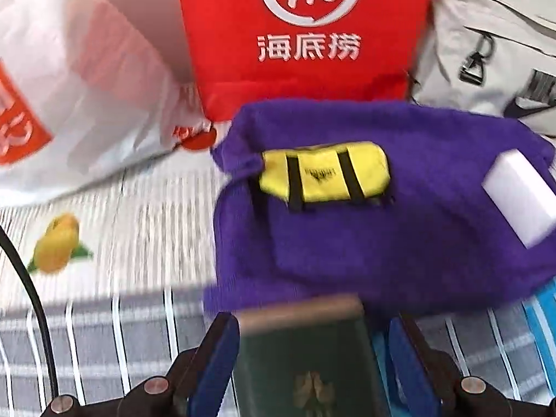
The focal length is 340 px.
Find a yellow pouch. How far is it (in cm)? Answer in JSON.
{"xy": [324, 173], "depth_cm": 28.8}
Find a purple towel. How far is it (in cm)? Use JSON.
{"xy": [374, 237], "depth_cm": 27.8}
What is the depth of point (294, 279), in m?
0.248
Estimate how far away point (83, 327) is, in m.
0.203
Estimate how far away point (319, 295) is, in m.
0.204
